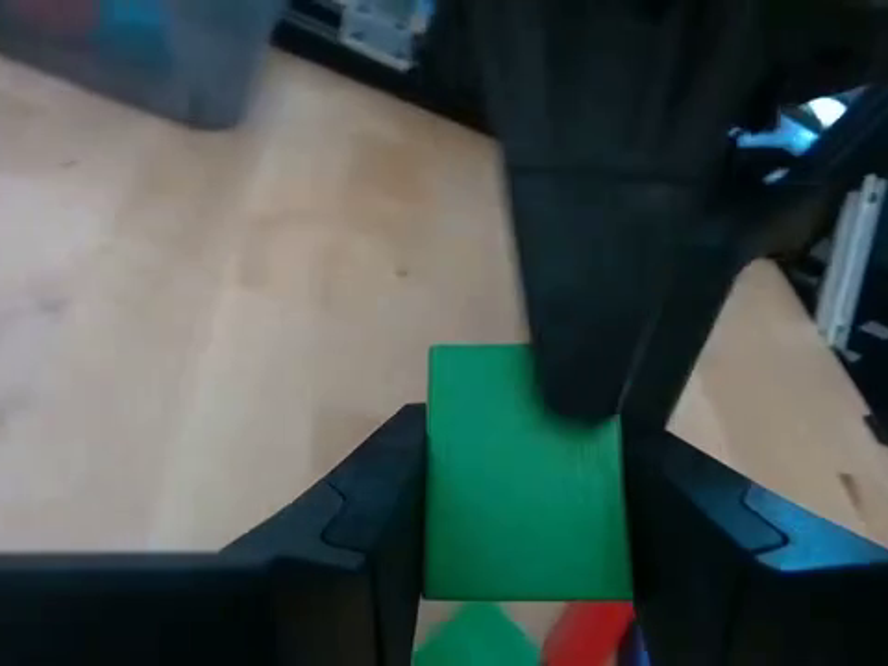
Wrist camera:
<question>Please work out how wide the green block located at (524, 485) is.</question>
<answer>28 mm</answer>
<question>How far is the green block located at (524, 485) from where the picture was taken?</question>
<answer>85 mm</answer>
